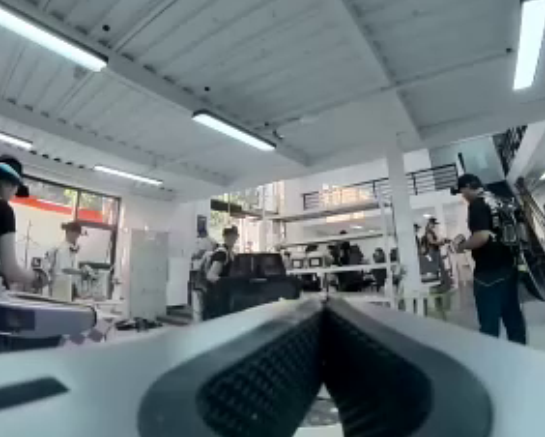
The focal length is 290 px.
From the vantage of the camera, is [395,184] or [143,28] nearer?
[143,28]

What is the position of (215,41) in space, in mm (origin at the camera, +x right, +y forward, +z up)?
(-543, 2228, 1485)

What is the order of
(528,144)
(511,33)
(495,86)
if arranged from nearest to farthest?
(511,33) < (495,86) < (528,144)

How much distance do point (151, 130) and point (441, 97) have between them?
3876mm

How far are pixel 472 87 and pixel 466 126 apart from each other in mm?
904

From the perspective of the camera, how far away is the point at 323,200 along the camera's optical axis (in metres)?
4.962

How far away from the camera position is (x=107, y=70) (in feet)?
7.483

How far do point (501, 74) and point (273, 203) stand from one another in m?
3.976

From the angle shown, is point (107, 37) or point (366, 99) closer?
point (107, 37)

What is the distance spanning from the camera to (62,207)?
16.444 feet

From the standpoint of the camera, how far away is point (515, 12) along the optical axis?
148.9cm

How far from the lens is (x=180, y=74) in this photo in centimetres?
268.2

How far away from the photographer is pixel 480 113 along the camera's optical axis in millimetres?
3187

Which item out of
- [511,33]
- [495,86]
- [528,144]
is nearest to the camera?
[511,33]

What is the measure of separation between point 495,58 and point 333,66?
169.7cm

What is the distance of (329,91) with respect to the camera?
293.9 centimetres

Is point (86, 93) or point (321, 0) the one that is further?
point (86, 93)

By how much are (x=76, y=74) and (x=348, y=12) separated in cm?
278.1

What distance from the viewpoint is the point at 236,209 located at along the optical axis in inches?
198.86

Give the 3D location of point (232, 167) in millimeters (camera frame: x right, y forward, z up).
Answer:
(-698, 5030, 868)

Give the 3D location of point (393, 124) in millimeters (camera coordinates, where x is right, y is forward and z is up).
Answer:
(1663, 3646, 1276)

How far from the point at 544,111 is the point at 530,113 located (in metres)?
0.196

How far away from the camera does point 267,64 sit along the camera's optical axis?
8.269ft
